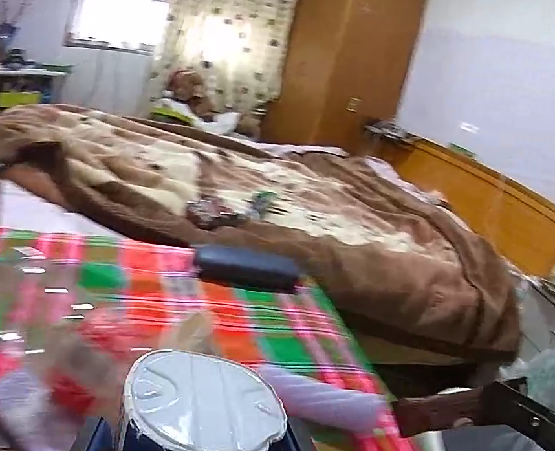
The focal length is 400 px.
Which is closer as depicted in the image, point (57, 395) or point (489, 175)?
point (57, 395)

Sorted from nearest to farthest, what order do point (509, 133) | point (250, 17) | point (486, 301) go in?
point (486, 301)
point (509, 133)
point (250, 17)

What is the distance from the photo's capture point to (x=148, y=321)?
1.171 ft

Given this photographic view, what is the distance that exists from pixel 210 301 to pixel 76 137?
1041mm

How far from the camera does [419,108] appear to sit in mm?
2283

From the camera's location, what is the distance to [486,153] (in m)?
1.783

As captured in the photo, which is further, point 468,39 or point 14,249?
point 468,39

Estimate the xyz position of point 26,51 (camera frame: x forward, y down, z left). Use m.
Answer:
(2.144, -1.310, 1.576)

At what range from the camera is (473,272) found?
45.79 inches

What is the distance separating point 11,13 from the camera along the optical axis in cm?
198.2

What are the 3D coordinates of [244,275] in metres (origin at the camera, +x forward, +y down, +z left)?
(0.490, 0.062, 0.040)

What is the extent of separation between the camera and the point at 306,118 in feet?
7.888

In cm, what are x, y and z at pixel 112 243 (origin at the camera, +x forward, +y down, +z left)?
(48.1, 1.8, 21.1)

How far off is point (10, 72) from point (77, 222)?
1.918 m

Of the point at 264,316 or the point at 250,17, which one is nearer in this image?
the point at 264,316

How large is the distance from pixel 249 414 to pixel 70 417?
13.1 cm

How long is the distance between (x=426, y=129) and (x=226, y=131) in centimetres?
125.1

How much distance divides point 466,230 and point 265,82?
1.899 meters

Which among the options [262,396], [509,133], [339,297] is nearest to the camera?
[262,396]

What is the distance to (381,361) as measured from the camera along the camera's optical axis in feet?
3.088

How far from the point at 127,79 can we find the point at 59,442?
2.804 meters

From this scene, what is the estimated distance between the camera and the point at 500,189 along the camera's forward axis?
1.593 meters

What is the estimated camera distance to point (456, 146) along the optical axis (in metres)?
1.978
